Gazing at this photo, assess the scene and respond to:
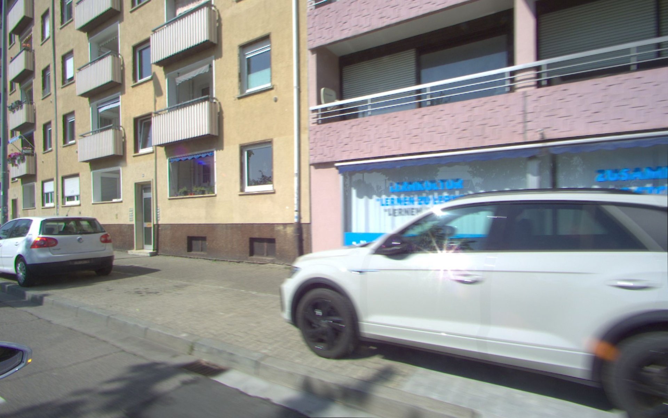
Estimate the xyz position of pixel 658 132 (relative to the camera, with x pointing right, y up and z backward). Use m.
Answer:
(5.21, 1.28, -5.50)

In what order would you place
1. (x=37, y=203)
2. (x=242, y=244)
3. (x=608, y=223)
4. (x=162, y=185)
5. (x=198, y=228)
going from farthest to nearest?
1. (x=37, y=203)
2. (x=162, y=185)
3. (x=198, y=228)
4. (x=242, y=244)
5. (x=608, y=223)

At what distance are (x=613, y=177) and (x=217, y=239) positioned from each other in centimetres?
985

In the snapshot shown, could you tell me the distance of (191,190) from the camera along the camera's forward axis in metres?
13.1

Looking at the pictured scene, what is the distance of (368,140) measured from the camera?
25.8ft

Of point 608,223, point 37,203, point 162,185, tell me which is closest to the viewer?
point 608,223

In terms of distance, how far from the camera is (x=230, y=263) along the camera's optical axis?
10.1m

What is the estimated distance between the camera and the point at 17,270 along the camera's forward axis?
295 inches

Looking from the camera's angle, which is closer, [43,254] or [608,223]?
[608,223]

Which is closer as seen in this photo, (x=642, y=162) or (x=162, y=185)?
(x=642, y=162)

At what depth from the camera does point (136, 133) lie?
13.3 meters

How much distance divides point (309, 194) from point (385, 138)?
2.41 meters

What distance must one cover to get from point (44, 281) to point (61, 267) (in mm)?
872

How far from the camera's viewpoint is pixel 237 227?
33.6 feet

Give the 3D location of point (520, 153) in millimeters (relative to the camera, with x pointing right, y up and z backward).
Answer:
(3396, 1091, -6234)

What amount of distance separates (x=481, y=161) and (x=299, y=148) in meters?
4.40

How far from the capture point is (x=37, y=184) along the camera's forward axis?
69.8 feet

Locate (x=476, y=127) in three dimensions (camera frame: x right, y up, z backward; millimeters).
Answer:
(2789, 1648, -6695)

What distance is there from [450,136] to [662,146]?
3357 mm

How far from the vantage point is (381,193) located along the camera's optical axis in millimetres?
8111

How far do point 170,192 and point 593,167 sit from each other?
1205 centimetres

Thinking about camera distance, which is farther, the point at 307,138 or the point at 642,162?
the point at 307,138

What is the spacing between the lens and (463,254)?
271 centimetres
